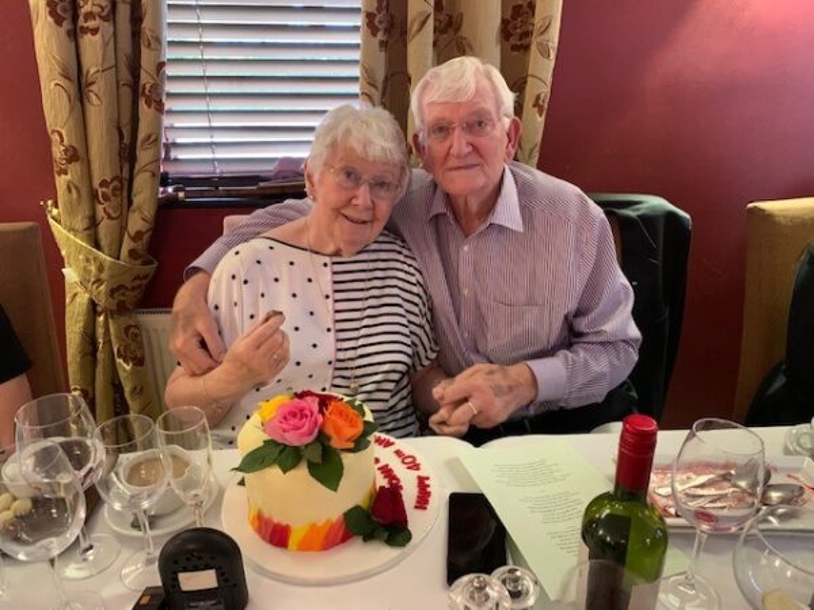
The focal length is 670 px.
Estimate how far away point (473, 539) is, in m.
0.96
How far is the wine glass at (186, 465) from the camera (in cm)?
95.9
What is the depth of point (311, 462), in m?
0.93
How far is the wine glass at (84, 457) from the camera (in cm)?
97.9
